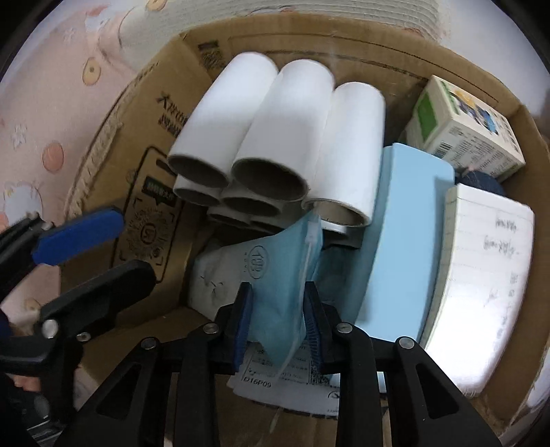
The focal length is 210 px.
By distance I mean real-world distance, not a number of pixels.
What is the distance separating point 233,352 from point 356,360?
4.2 cm

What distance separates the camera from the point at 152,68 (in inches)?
3.52

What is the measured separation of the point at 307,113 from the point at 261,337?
0.130 m

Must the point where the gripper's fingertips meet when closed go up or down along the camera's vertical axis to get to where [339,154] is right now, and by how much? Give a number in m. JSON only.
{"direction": "up", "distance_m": 0.076}

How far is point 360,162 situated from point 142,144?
13.5 cm

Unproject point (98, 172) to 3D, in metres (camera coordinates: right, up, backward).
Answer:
(-0.106, 0.035, -0.091)

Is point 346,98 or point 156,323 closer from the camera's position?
point 346,98

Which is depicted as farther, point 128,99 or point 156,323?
point 156,323

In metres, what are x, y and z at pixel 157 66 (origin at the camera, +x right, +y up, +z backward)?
(-0.076, 0.108, -0.092)

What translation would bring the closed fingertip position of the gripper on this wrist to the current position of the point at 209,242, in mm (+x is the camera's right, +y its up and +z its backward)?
(-66, 24, -75)

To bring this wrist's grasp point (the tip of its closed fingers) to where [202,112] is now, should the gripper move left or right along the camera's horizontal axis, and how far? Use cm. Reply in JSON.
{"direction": "left", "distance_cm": 4.2}

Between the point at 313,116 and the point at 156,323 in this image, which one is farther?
the point at 156,323

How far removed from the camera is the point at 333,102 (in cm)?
11.2

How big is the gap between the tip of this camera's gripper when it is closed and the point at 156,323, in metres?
0.120

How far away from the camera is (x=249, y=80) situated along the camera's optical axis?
10.7 cm

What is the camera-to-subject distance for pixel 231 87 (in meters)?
0.105

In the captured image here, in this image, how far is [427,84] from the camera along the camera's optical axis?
93 mm

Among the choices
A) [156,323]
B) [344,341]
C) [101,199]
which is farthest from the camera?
[156,323]

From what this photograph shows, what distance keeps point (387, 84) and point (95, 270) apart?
245mm

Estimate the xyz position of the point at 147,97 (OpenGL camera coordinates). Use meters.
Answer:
(-0.082, 0.086, -0.099)

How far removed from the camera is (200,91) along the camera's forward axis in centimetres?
13.5

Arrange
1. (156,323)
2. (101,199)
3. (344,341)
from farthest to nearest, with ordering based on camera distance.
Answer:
(156,323) > (101,199) > (344,341)

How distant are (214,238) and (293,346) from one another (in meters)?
0.137

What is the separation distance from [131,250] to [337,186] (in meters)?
0.147

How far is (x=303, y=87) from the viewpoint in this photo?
4.08 inches

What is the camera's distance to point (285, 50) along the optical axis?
0.105m

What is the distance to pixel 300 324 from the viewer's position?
0.108 m
